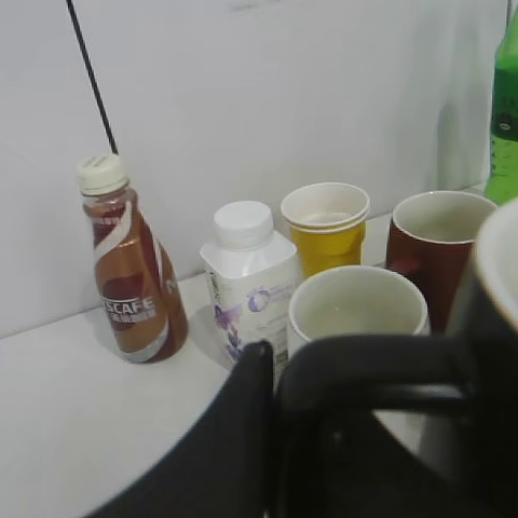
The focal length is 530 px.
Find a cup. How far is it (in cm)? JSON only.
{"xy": [324, 215], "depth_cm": 45.0}
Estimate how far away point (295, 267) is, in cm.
36.2
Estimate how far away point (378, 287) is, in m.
0.338
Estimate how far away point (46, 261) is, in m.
0.453
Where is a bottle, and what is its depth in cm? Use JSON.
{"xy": [135, 274], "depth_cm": 37.6}
